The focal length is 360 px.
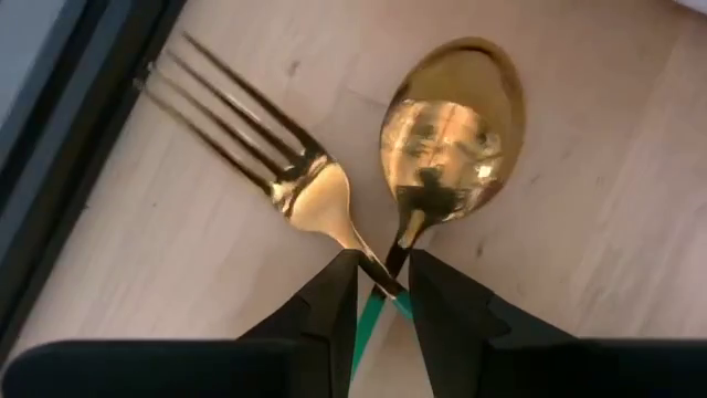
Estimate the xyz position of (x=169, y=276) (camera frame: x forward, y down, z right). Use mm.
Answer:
(119, 25, -62)

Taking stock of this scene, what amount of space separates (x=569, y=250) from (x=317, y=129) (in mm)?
92

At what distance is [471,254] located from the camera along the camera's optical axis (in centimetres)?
11.7

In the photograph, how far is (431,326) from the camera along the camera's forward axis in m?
0.090

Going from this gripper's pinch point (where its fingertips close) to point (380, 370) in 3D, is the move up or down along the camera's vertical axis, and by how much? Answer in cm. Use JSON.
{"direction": "down", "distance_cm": 3.6}

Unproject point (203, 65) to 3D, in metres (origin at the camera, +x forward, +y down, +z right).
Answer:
(0.121, -0.047, -0.052)

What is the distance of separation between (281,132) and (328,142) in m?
0.016

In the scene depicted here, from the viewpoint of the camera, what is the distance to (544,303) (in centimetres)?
11.6

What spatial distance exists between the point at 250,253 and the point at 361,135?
0.054 meters

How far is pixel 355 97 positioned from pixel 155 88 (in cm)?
6.8

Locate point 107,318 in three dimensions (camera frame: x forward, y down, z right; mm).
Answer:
(119, 39, -83)

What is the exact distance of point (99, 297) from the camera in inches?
4.69

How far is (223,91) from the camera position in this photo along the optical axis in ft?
0.395

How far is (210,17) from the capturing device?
0.122 metres

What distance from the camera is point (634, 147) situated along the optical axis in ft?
0.384

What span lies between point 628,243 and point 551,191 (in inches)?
1.18

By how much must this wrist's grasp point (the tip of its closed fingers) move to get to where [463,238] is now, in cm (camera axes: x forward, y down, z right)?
(0.8, -0.7, 2.5)

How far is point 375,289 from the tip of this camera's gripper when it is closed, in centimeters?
1.2

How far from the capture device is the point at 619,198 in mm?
116

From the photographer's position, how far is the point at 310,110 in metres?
0.120

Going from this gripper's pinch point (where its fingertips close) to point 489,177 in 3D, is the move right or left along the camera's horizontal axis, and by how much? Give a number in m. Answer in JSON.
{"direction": "right", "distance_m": 0.028}

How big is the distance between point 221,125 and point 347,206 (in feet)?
0.165
